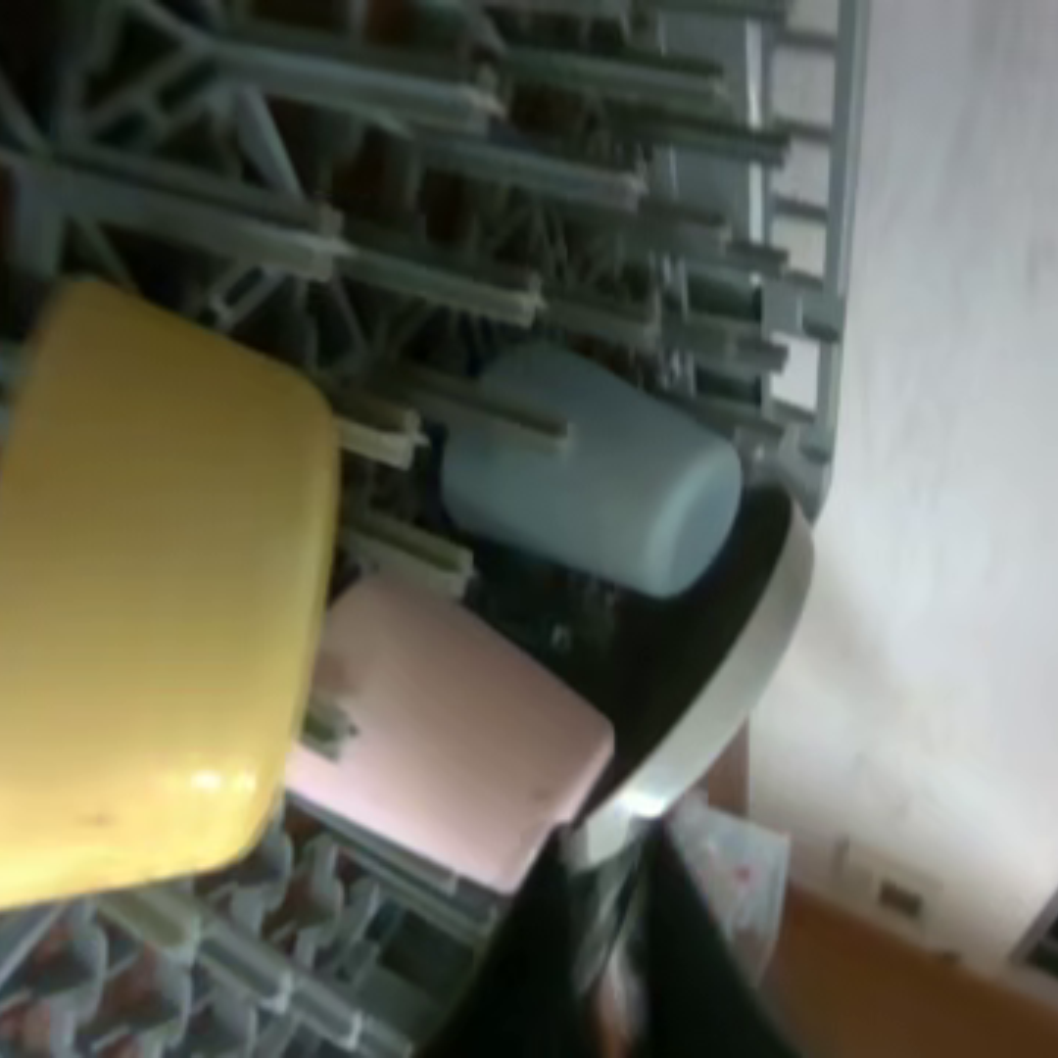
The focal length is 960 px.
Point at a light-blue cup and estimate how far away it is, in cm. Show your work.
Pixel: (589, 474)
Edges: (458, 415), (727, 534)
Span in pixels = sqrt((727 - 458)^2 + (534 - 415)^2) = 294 px
Actual span ≈ 10.0 cm
Depth = focal length * actual span / span in pixels = 960 * 10.0 / 294 = 32.7 cm
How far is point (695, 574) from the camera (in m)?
0.33
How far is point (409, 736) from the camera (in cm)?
25.1
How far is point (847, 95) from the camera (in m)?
0.39
